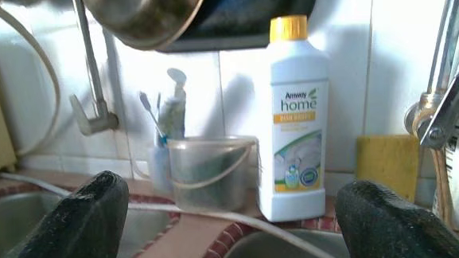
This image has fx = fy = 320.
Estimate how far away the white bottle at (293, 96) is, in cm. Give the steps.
Physical size ≈ 22.6 cm
Edges: (290, 219), (296, 15)
Apparent size = √((296 − 290)² + (219 − 15)²) = 204 px
Depth = focal length × physical size / apparent size = 320 × 22.6 / 204 = 35.5 cm
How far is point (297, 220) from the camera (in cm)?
39.5
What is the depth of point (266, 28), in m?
0.382
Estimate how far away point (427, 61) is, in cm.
35.6
